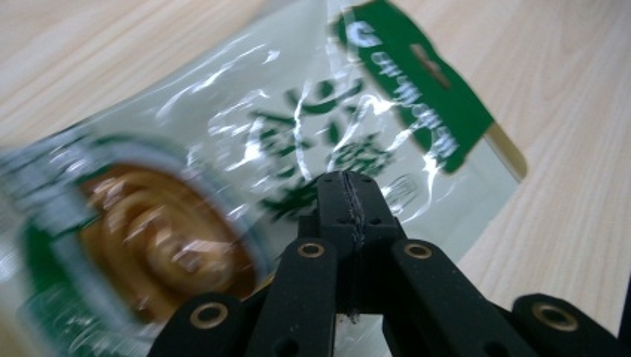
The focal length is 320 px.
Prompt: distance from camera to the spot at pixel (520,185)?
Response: 14.0 cm.

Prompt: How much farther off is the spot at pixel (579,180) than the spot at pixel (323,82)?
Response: 2.1 cm.

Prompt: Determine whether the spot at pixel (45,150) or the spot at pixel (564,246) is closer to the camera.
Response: The spot at pixel (45,150).

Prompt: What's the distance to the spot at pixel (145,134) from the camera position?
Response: 10.3 cm.

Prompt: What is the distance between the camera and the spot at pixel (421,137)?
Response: 13.4 cm.

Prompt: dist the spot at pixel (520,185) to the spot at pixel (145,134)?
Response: 15.1 cm.

